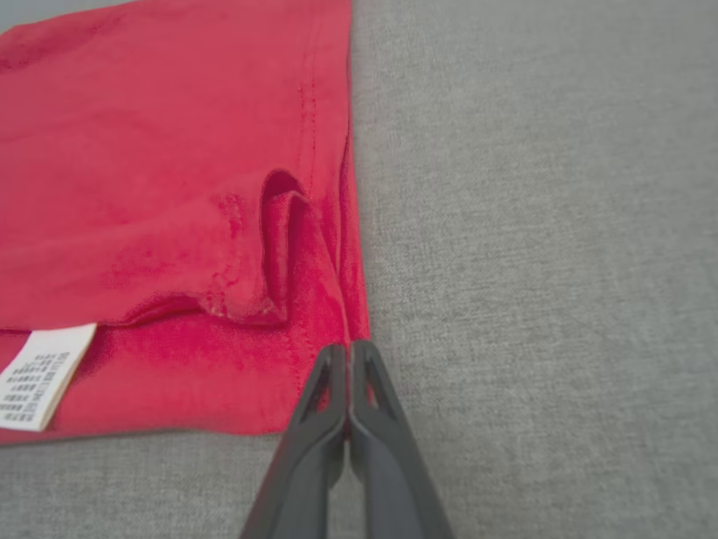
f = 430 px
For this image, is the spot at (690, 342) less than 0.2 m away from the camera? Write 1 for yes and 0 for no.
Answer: 1
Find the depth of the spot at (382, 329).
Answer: Approximately 0.112 m.
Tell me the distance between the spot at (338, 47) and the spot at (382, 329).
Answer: Approximately 0.117 m.
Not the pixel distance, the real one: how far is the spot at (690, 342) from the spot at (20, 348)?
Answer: Approximately 0.179 m.
